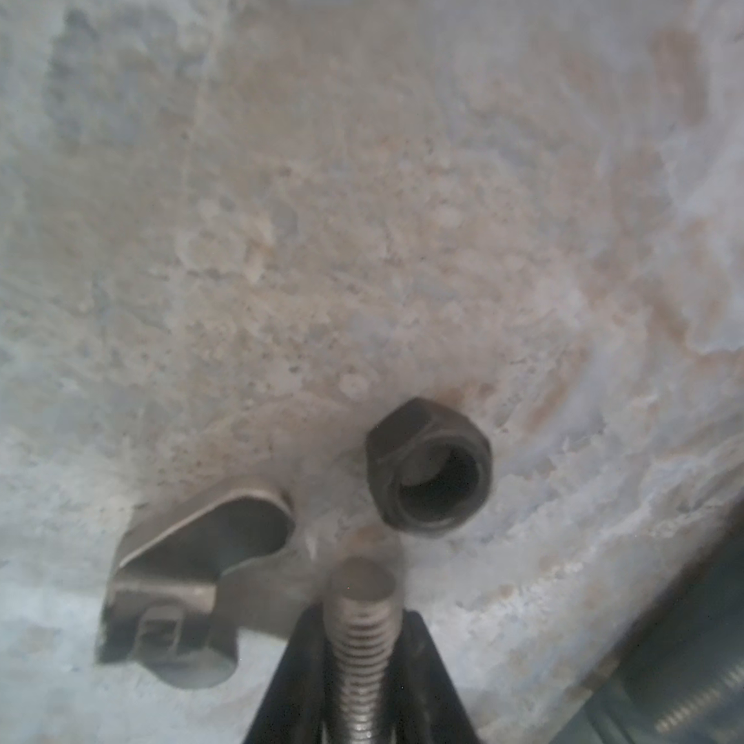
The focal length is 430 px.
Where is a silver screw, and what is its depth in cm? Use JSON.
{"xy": [362, 605], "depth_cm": 7.9}
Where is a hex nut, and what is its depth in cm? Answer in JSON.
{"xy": [444, 438], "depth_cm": 7.3}
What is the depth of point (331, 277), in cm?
7.2
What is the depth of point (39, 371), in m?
0.068
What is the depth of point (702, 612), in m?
0.109
